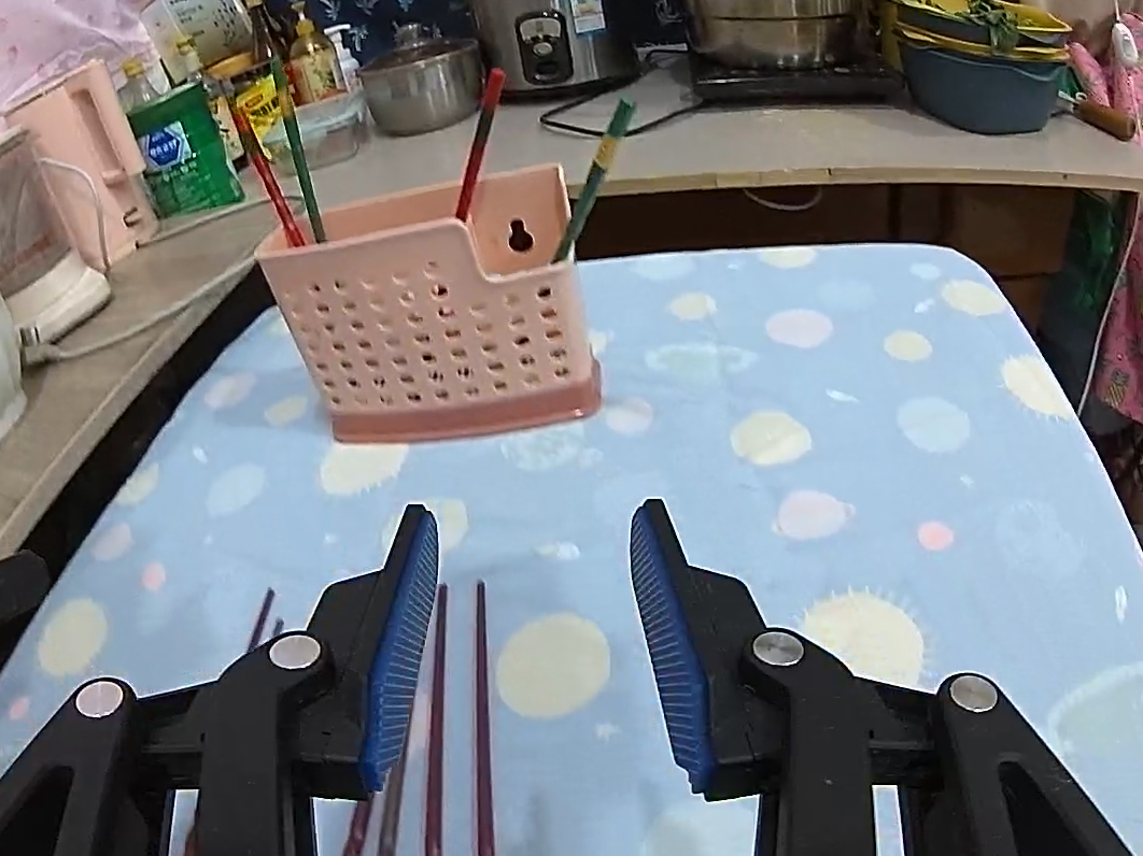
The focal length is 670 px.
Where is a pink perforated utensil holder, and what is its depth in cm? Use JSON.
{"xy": [431, 324], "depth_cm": 38.9}
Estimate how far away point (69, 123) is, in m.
0.612
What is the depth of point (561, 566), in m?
0.333
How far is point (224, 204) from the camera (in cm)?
82.8
